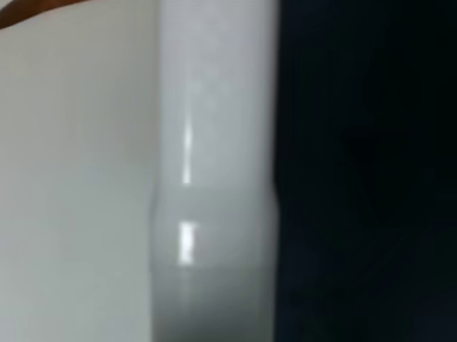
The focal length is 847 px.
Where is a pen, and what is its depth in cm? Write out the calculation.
Location: (211, 239)
Opposite edges: (151, 294), (274, 295)
Apparent span = √((274 - 151)² + (295 - 294)²) = 123 px
Real span ≈ 1.5 cm
Depth = focal length × real span / apparent span = 847 × 1.5 / 123 = 10.3 cm
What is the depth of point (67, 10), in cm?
22.0
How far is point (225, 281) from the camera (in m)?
0.10
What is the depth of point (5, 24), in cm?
22.0
